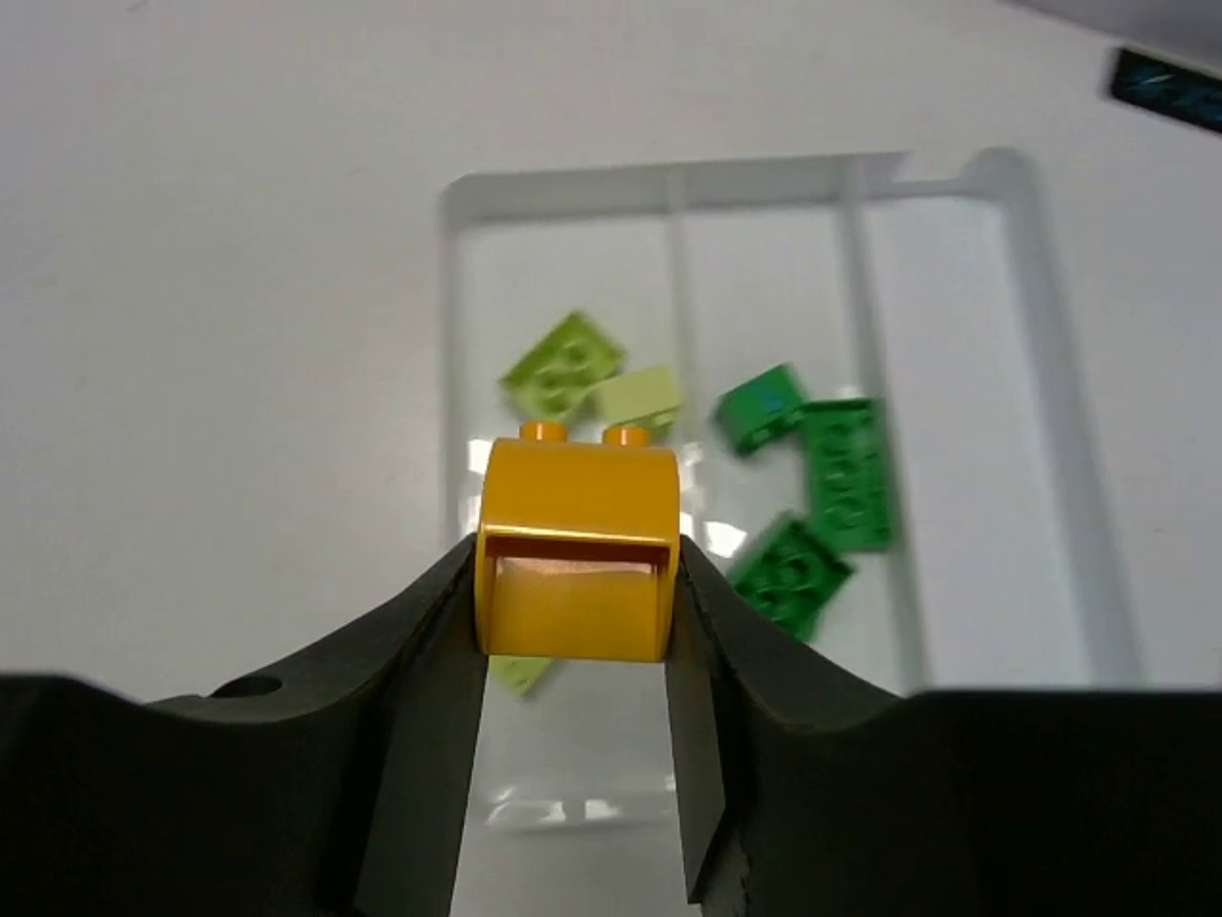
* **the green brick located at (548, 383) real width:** 3.0 cm
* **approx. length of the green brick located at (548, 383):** 4.8 cm
